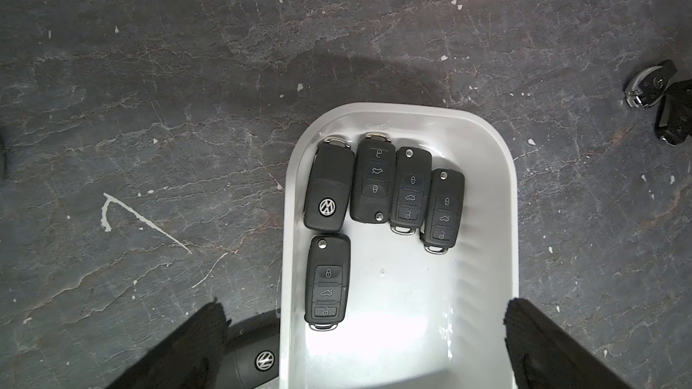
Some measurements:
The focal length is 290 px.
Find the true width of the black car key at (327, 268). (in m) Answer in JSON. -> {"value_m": 0.032}
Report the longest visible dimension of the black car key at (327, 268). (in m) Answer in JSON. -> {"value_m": 0.070}
